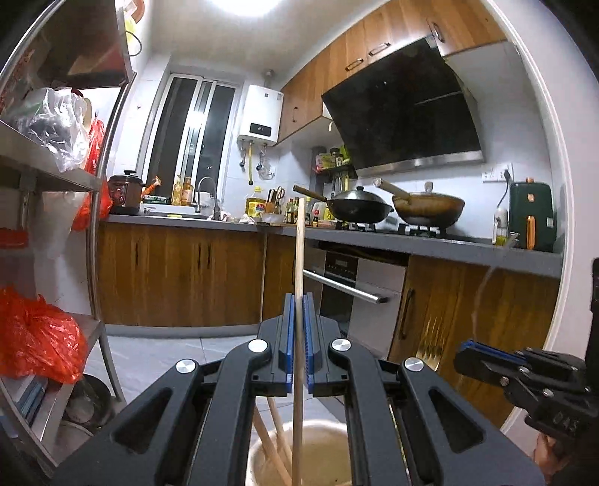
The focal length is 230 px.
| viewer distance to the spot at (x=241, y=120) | 175 cm. |
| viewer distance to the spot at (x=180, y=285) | 128 cm. |
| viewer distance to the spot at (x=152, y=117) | 152 cm. |
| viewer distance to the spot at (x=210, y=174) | 193 cm. |
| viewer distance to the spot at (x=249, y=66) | 177 cm. |
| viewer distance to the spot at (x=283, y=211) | 188 cm. |
